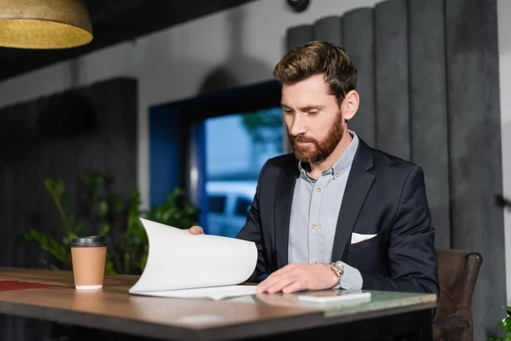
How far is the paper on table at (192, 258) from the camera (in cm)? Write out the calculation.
Endpoints: (143, 269), (256, 286)
Actual size: about 24.9 cm
Size in pixels = sqrt((256 - 143)^2 + (286 - 269)^2) = 114 px
Focal length: about 700 px
Distance = focal length * actual size / size in pixels = 700 * 24.9 / 114 = 152.9 cm
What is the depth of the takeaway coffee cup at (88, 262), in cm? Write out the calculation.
Endpoints: (89, 236), (89, 289)
Actual size: about 13.3 cm
Size in pixels = 289 - 236 = 53 px
Distance = focal length * actual size / size in pixels = 700 * 13.3 / 53 = 175.7 cm
